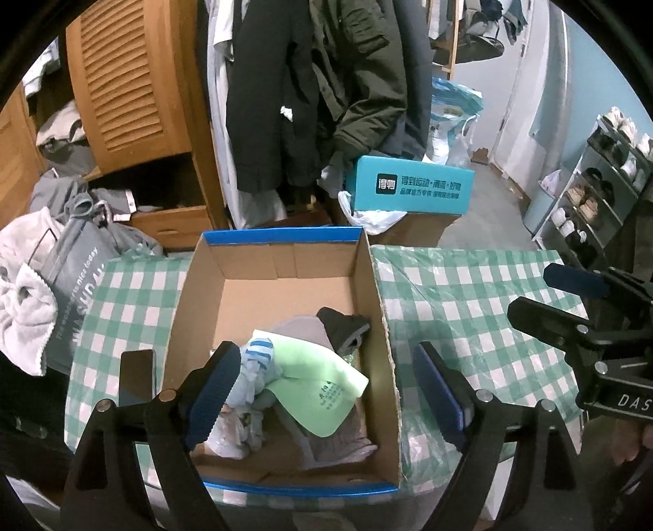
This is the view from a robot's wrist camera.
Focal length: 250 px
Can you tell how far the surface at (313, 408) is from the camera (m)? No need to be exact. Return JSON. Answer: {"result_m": 0.24}
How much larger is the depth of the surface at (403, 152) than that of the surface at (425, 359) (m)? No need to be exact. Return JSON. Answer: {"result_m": 0.47}
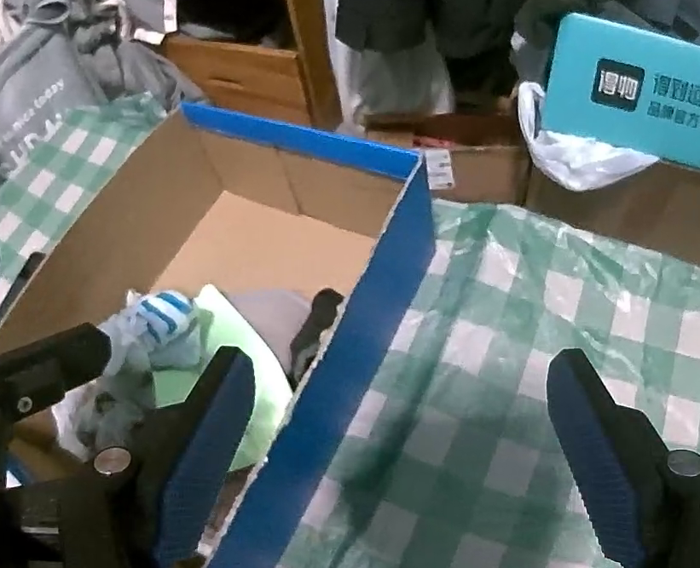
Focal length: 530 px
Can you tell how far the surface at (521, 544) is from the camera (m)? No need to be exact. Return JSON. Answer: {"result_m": 0.30}
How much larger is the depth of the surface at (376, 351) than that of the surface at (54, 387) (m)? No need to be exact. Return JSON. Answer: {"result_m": 0.22}
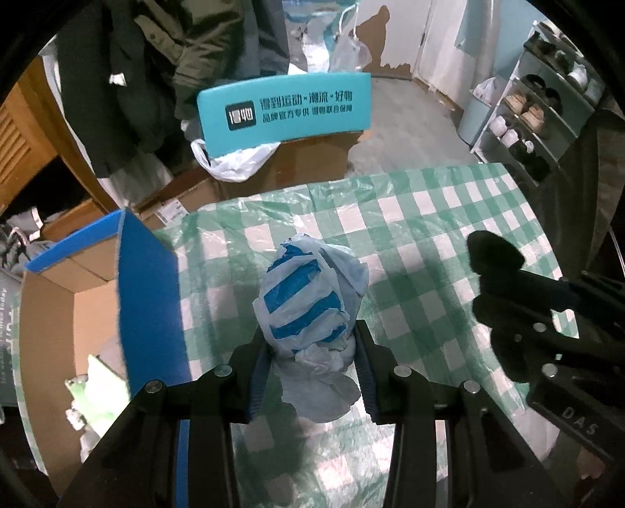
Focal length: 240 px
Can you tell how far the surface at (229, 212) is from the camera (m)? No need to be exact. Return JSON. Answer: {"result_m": 0.28}
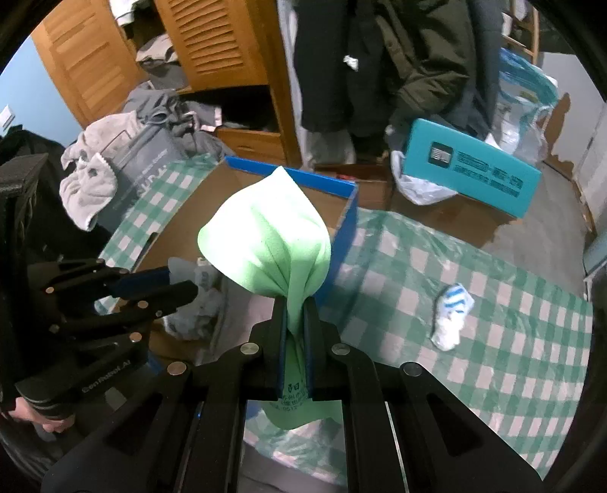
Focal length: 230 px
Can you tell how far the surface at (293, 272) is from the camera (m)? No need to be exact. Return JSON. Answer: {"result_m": 0.12}
